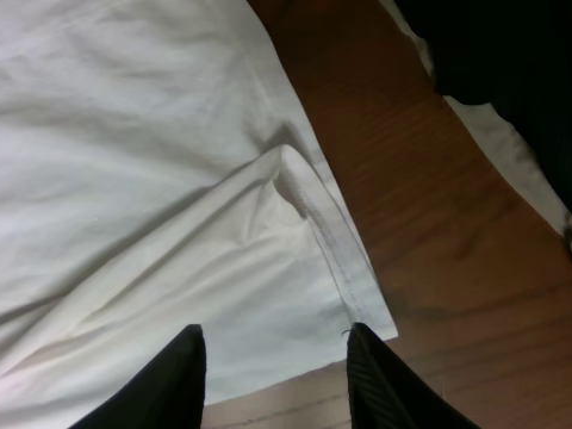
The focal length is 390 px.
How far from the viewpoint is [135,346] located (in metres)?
0.259

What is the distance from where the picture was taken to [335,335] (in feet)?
0.849

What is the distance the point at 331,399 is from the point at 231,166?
0.171 metres

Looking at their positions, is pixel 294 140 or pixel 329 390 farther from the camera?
pixel 329 390

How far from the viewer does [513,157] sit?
0.777ft

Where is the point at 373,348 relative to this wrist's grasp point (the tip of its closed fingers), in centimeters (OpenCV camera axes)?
(2.1, -0.7, -1.6)

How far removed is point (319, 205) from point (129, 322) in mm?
150

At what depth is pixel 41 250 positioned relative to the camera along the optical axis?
0.251 meters

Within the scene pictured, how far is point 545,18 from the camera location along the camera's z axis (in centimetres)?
18.9

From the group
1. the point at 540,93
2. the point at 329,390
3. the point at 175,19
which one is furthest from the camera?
the point at 329,390

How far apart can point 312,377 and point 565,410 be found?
172mm

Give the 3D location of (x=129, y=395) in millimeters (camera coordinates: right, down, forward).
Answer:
(-25, 29, 61)

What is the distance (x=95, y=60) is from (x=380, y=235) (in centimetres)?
21.0

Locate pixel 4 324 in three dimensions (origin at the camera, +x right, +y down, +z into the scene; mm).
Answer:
(-193, 75, 257)

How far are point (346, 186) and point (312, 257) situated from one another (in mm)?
51

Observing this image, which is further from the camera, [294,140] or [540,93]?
[294,140]

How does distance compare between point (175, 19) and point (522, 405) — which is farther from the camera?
point (522, 405)

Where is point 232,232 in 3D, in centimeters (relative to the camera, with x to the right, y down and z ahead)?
(-3.4, 1.2, 25.0)

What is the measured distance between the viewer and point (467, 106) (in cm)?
23.4

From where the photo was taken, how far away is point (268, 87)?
0.781 feet

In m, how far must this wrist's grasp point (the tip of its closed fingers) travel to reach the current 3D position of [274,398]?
0.193

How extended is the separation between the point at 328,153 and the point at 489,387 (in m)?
0.192

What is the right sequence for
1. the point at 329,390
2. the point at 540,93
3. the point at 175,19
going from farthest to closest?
the point at 329,390 > the point at 175,19 > the point at 540,93

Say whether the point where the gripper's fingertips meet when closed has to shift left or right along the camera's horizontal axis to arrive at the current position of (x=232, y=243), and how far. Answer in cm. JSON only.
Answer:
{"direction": "left", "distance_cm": 3.2}

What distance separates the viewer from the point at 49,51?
235 mm

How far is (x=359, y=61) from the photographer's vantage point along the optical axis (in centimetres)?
23.7

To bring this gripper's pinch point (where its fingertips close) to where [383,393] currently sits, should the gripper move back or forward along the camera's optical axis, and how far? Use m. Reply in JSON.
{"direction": "back", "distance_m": 0.028}
